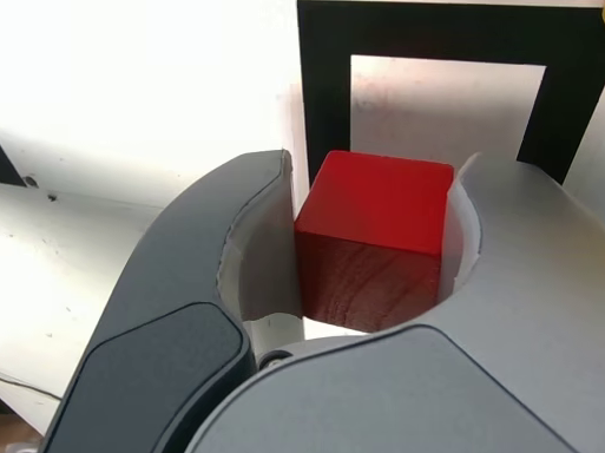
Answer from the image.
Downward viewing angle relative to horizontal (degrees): 41
